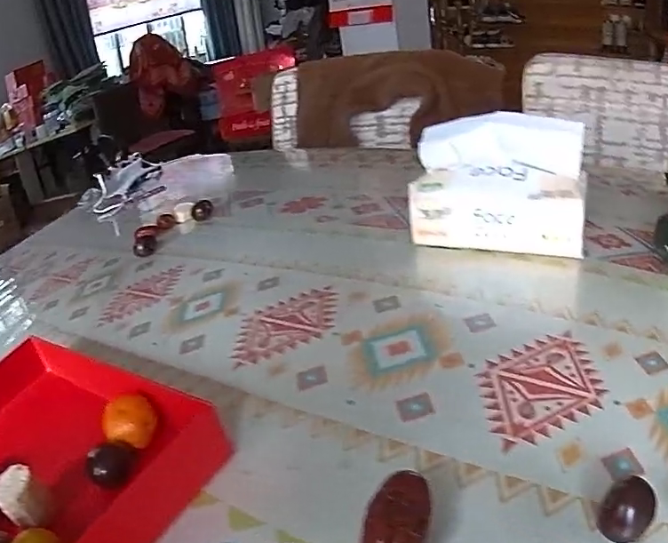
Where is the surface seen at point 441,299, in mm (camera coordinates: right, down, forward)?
(74, 19, 377)

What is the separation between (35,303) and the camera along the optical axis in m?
0.557

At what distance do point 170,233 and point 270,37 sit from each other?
2.754m

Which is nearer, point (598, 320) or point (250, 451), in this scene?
point (250, 451)

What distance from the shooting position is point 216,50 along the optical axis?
21.957 ft

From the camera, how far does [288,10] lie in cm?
291.4

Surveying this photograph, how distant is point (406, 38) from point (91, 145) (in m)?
2.249

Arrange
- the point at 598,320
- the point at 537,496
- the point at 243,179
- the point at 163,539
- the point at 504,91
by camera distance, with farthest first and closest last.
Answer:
the point at 504,91 > the point at 243,179 > the point at 598,320 > the point at 163,539 > the point at 537,496

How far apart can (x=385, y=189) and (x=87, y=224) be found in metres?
0.474

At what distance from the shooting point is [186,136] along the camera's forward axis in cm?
353.5

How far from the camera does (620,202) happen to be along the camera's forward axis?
1.643 ft

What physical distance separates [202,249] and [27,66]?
434.8 centimetres

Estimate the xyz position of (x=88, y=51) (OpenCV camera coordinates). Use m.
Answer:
(-2.683, -2.508, 5.178)

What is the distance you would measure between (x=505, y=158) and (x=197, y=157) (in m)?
0.722

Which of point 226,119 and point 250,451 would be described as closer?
point 250,451

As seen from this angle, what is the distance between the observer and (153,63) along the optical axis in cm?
339.0

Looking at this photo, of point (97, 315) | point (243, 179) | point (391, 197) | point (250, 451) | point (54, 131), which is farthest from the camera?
point (54, 131)

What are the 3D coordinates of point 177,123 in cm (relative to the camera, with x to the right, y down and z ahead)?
(-113.1, -109.6, 373.0)

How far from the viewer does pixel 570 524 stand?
0.195 metres

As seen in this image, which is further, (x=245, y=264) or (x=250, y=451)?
(x=245, y=264)

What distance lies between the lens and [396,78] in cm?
94.9

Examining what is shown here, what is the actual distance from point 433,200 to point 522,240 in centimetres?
7.6

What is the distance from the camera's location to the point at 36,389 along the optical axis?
1.254ft
